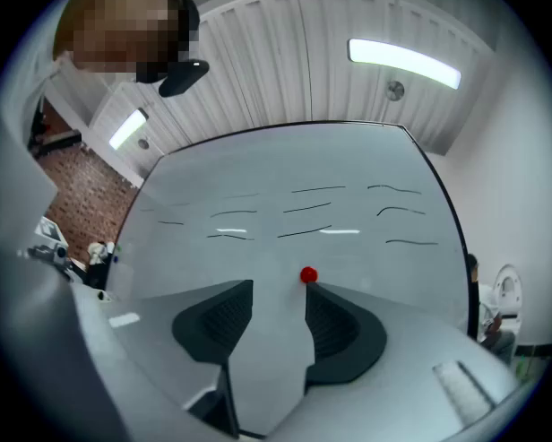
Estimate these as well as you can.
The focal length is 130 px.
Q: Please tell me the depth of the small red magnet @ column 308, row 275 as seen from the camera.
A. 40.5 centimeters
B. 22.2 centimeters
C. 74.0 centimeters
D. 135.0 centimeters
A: B
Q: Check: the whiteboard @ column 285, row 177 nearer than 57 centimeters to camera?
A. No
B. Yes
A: B
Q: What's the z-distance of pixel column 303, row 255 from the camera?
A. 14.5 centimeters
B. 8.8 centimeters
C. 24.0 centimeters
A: C
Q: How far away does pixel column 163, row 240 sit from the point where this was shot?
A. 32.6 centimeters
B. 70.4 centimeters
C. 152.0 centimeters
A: A
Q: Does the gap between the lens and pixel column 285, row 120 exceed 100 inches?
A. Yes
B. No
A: B
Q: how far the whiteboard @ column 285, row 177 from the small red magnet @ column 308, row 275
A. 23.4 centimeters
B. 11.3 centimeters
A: A
